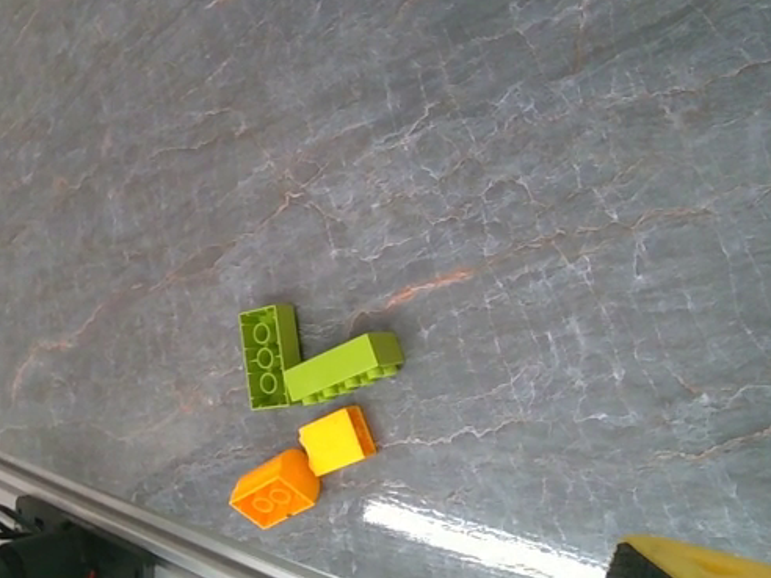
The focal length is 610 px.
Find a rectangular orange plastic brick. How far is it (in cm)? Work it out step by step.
Location: (279, 489)
Endpoints: (240, 510), (312, 471)
Size in pixels = sqrt((312 - 240)^2 + (510 - 471)^2) = 82 px
Physical size ≈ 5.4 cm
Depth = focal length * physical size / size in pixels = 610 * 5.4 / 82 = 40.2 cm
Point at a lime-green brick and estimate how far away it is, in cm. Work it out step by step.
Location: (365, 359)
Endpoints: (288, 390), (398, 346)
Size in pixels = sqrt((398 - 288)^2 + (390 - 346)^2) = 118 px
Physical size ≈ 7.0 cm
Depth = focal length * physical size / size in pixels = 610 * 7.0 / 118 = 36.2 cm
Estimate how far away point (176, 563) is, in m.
0.476
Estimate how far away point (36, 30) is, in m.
0.588
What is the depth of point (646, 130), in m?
0.278
